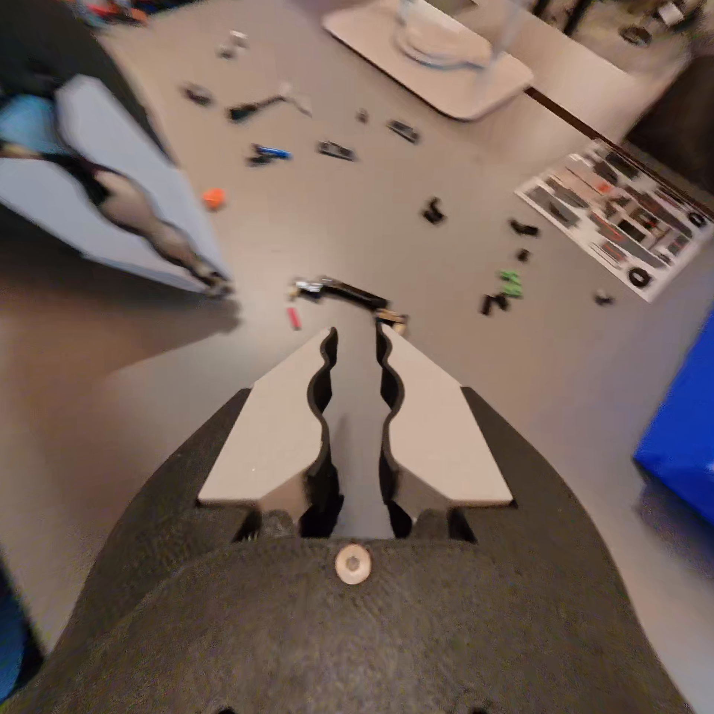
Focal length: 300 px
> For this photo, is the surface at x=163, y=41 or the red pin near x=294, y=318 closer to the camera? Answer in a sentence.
Of the surface at x=163, y=41 and the red pin near x=294, y=318, the lower depth value goes to the red pin near x=294, y=318.
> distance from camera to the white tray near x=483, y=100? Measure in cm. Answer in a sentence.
From where the picture was taken, the white tray near x=483, y=100 is about 33.4 cm away.
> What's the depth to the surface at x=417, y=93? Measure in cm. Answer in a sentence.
The z-distance from the camera to the surface at x=417, y=93 is 32.4 cm.
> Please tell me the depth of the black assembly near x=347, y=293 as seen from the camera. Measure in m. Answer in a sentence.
The camera is separated from the black assembly near x=347, y=293 by 0.215 m.
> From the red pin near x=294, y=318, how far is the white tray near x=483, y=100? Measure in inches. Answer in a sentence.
The segment joining the red pin near x=294, y=318 and the white tray near x=483, y=100 has a length of 13.5 in.
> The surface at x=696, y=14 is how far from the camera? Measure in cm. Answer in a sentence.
The z-distance from the camera to the surface at x=696, y=14 is 245.5 cm.
